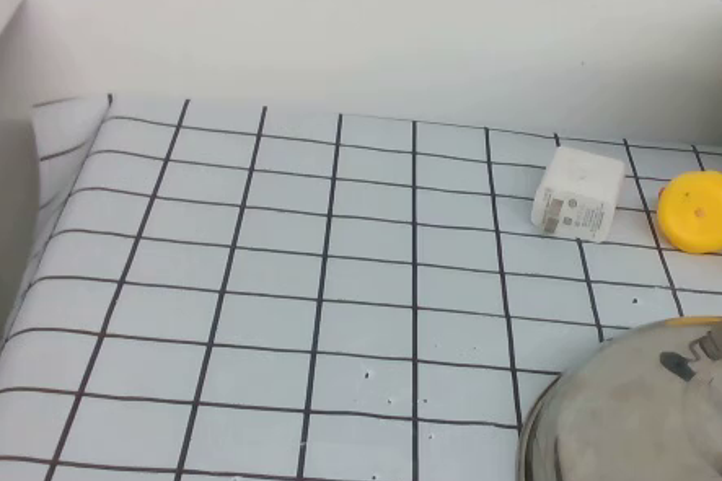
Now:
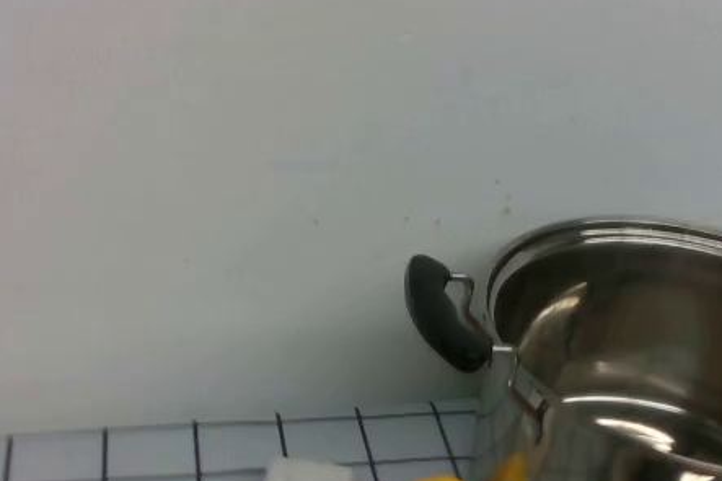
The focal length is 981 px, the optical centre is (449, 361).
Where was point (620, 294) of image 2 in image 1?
out of view
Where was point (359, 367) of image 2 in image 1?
[636, 94]
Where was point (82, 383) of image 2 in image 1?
[405, 69]
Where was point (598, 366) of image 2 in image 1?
out of view
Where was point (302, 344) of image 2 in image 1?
[591, 62]
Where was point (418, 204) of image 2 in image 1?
out of view
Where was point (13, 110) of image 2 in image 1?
out of view
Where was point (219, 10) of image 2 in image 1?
out of view
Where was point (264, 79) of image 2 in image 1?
out of view
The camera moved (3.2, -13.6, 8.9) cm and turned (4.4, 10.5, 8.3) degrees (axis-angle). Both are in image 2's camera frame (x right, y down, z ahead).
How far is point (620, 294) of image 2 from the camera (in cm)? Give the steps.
In image 1: out of view, so can't triangulate
Estimated depth ≈ 58.1 cm
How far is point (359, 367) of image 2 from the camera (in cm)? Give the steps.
In image 1: (636, 94)
Lens distortion: small
Without the rotation = (636, 94) rotated by (-4.4, -10.5, -8.3) degrees = (419, 166)
Disparity in y = 166 - 367 = -201 px
Pixels from centre = 166 - 361 = -195 px
Depth = (focal length × move down - pixels from centre × move ahead) / disparity = (981 × (-13.6) - (-195) × 8.9) / (-201) = (-13341.6 - (-1735.5)) / (-201) = -11606.1 / (-201) = 57.7 cm
